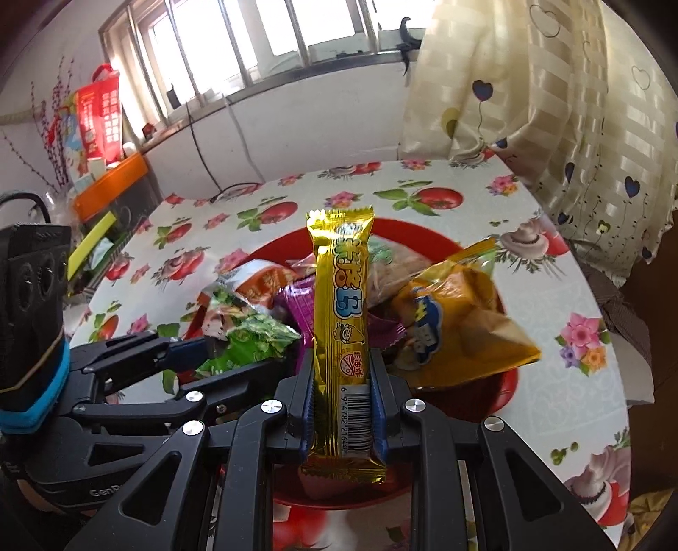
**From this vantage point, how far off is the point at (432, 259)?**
18.0 cm

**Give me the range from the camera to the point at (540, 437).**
11.1 cm

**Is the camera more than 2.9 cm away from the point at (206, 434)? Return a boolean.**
True

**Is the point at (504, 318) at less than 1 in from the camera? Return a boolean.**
False

